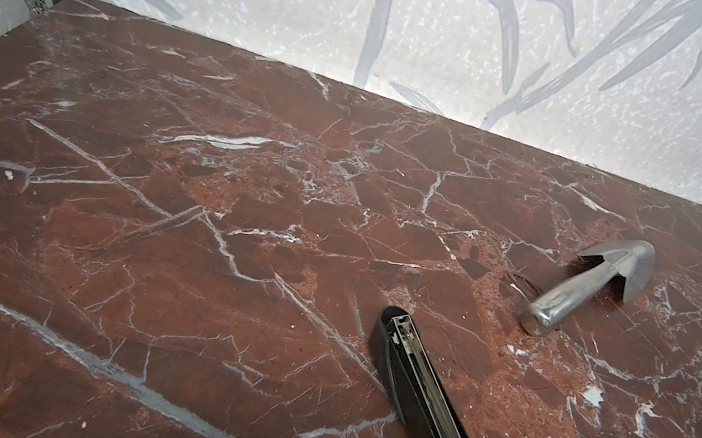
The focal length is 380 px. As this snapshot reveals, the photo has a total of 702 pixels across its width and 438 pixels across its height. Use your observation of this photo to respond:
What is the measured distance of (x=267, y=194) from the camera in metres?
0.330

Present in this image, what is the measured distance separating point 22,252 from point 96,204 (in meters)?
0.052

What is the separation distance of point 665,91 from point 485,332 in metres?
0.507

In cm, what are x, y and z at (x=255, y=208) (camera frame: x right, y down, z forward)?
(-7.7, -0.6, 31.3)

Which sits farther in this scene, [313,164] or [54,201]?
[313,164]

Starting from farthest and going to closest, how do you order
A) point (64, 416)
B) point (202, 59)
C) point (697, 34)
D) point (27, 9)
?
point (697, 34) → point (27, 9) → point (202, 59) → point (64, 416)

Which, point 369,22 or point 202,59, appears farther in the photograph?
point 369,22

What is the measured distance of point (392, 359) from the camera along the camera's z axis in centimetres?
23.1

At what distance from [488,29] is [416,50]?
95 millimetres

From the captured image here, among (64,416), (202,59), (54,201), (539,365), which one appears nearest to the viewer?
(64,416)

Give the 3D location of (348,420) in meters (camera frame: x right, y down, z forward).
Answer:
(-0.002, 0.112, 0.217)

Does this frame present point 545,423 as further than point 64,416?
Yes

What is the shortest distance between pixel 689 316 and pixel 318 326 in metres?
0.412

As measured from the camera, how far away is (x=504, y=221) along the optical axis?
0.411m

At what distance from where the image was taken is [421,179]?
0.417 m

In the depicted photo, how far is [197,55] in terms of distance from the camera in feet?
1.478

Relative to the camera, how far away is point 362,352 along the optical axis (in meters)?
0.251

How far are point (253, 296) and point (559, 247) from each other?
332 mm

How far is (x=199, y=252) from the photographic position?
10.55 inches

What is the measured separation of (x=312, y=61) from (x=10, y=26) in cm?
34.5

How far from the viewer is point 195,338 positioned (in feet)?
0.738

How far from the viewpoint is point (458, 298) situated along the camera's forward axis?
12.26 inches

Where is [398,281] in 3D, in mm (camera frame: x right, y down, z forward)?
(39, 49, 305)
